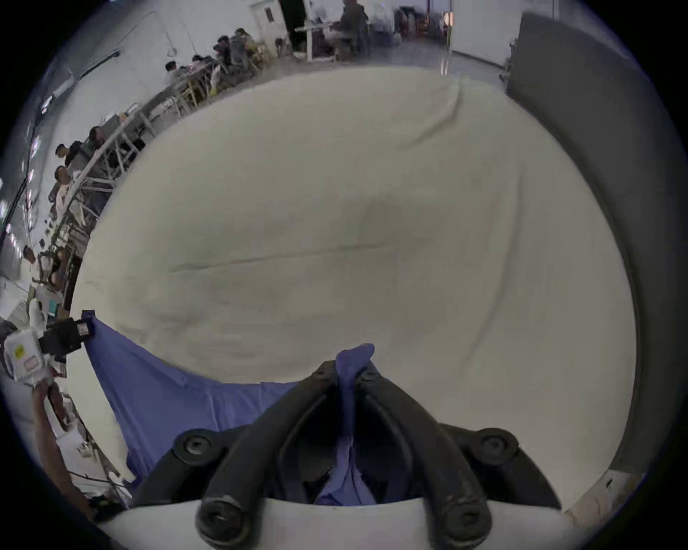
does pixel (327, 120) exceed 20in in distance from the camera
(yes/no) no
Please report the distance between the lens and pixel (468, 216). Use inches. around 9.6in
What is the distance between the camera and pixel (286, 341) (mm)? around 212mm
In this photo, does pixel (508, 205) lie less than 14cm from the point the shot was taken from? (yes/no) no
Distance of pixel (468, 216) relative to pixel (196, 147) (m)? around 0.714m
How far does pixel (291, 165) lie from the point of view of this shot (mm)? around 313mm
